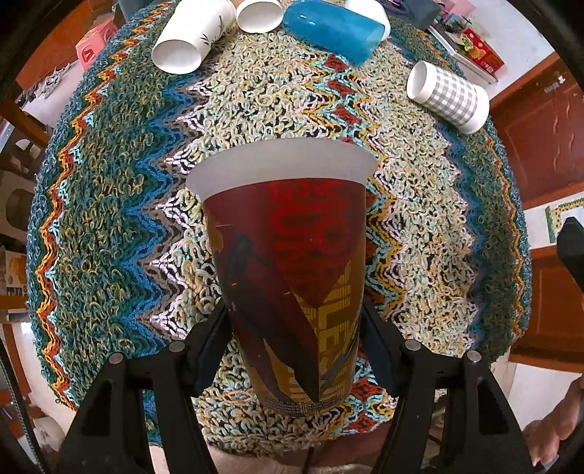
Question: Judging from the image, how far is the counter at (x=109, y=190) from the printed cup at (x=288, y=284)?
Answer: approx. 15.7 cm

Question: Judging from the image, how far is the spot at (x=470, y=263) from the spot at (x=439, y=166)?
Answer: approx. 10.2 cm

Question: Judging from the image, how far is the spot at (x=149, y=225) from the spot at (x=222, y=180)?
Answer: approx. 10.3 cm

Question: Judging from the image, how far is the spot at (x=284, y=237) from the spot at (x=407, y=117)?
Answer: approx. 21.4 cm

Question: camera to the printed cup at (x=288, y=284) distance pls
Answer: approx. 6.8 cm

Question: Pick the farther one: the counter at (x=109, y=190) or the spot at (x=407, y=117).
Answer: the spot at (x=407, y=117)

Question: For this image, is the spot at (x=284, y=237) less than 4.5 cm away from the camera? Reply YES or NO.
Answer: NO

